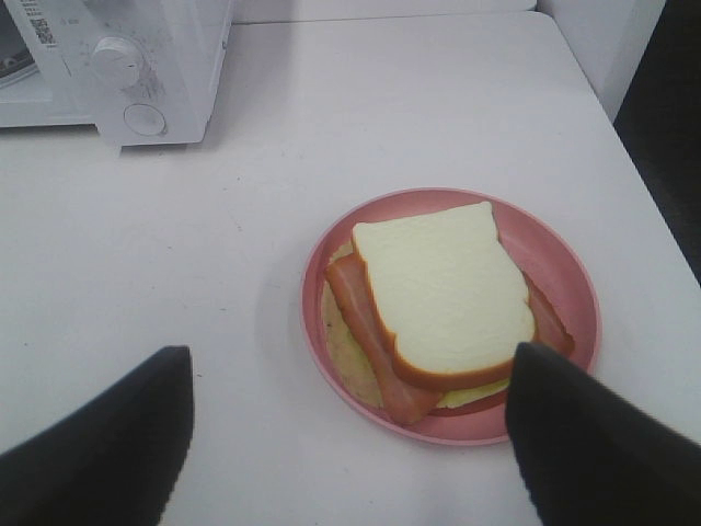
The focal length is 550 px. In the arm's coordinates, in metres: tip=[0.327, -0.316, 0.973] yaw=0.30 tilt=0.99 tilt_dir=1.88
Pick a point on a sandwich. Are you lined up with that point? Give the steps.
Sandwich: at (437, 296)
Going straight down, the gripper lands: below the picture
Error right in the picture: about 0.059 m
Error up in the picture: about 0.136 m
Picture right, in the arm's axes = (cos(yaw), sin(yaw)) = (cos(0.30), sin(0.30)) = (0.955, 0.296)
Picture up, in the arm's axes = (-sin(yaw), cos(yaw)) = (-0.296, 0.955)
Move = error right * picture right + error up * picture up = 0.059 * (0.955, 0.296) + 0.136 * (-0.296, 0.955) = (0.016, 0.147) m
Goal = tip + move = (0.327, -0.316) + (0.016, 0.147) = (0.343, -0.169) m
Length of the move = sqrt(0.016^2 + 0.147^2) = 0.148 m
Lined up (within 0.02 m)? 0.148 >= 0.02, so no
